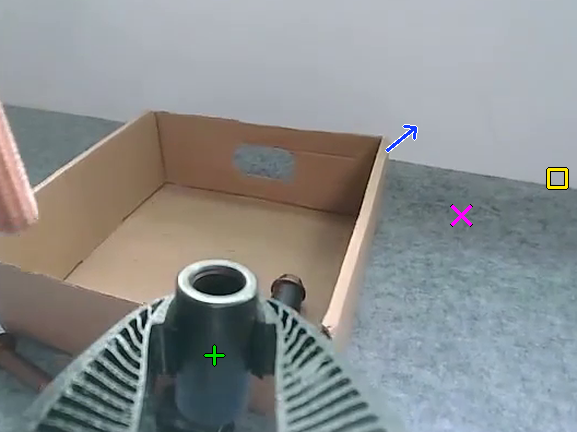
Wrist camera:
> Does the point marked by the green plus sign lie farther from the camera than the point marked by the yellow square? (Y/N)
N
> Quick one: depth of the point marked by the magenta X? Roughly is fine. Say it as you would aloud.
thirty-eight centimetres
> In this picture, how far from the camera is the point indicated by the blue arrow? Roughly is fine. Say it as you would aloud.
forty-three centimetres
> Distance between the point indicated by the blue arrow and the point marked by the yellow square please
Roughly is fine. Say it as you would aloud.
twelve centimetres
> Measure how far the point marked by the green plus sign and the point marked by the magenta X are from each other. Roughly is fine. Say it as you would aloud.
thirty-one centimetres
